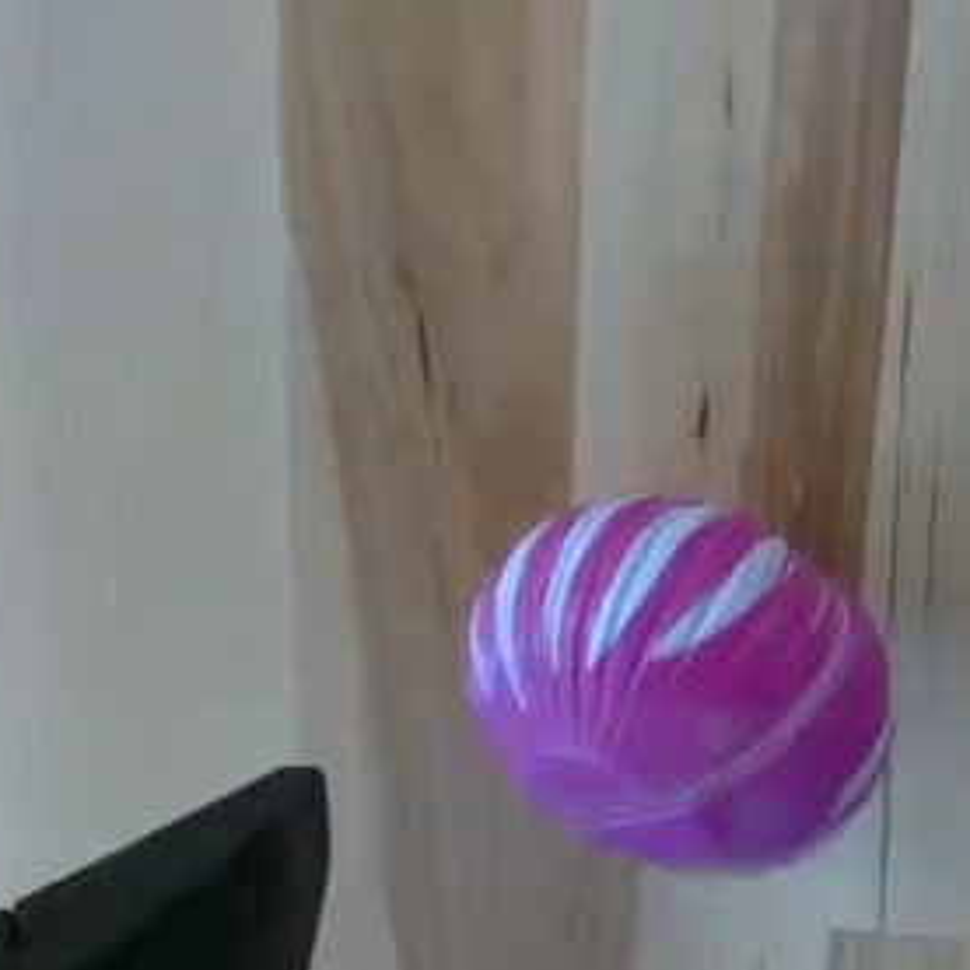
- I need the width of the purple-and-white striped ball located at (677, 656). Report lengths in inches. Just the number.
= 2
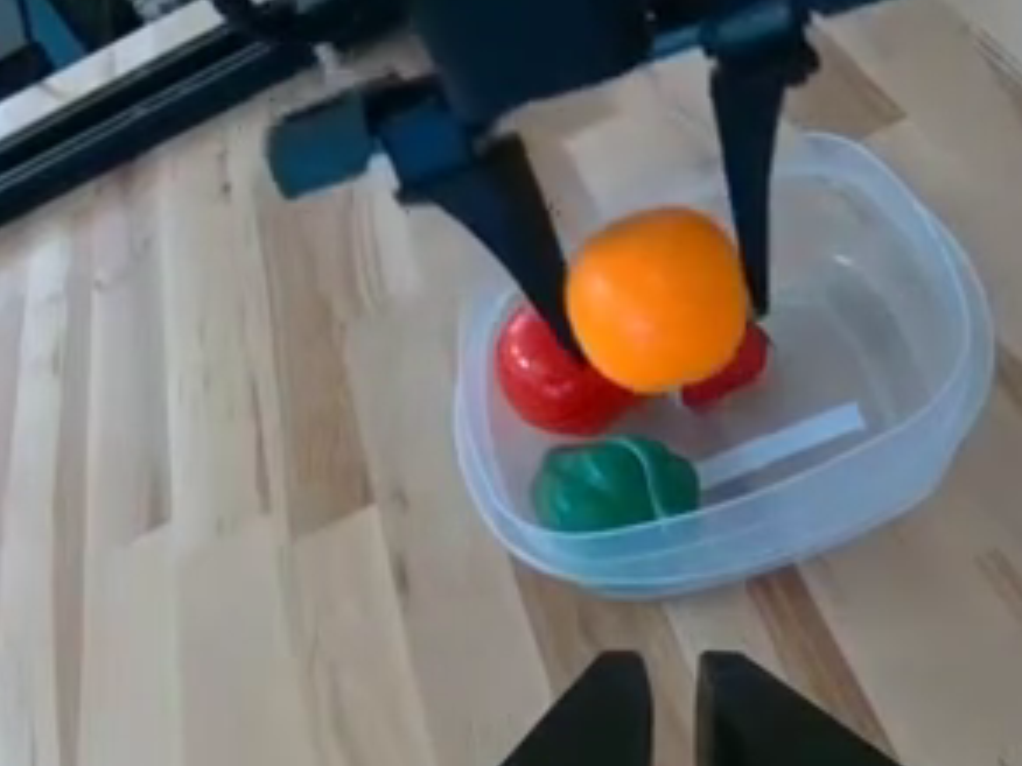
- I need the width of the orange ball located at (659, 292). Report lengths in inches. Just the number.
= 2
